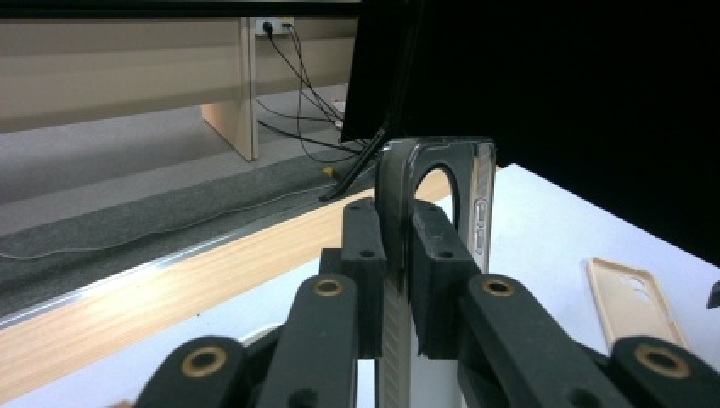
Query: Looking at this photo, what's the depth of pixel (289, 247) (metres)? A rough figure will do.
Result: 0.48 m.
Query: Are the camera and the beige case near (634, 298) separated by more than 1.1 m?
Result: No.
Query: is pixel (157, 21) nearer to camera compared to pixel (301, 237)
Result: No.
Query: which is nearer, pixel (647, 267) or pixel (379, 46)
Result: Pixel (647, 267).
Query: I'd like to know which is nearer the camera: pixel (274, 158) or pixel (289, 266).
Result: Pixel (289, 266).
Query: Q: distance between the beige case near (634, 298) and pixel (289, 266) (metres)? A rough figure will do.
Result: 0.42 m.
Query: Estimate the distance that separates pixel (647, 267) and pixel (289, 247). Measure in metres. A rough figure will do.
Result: 0.49 m.
